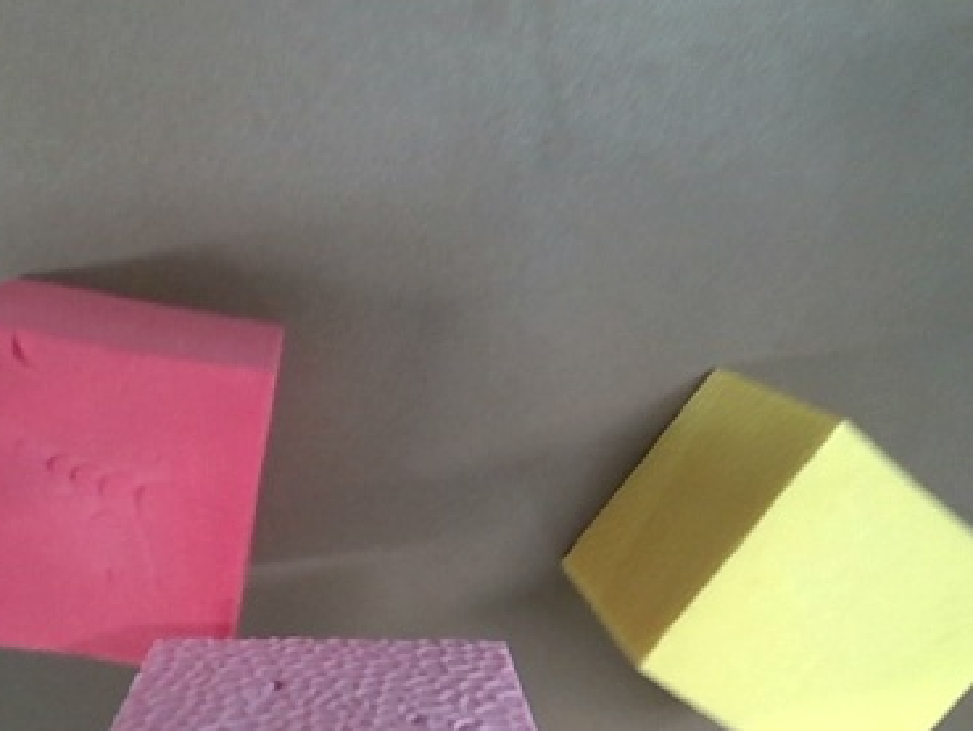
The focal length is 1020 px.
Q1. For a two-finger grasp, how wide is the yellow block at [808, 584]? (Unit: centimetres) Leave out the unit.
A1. 8.3

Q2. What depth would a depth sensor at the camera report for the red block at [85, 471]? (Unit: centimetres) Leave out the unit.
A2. 18.2

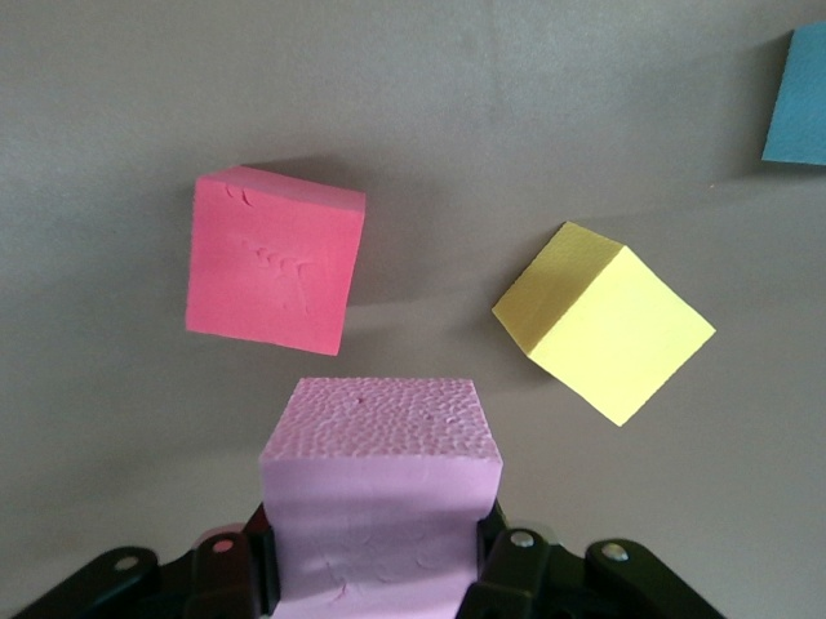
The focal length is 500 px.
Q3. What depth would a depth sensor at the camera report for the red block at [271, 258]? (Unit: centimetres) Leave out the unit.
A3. 19.1

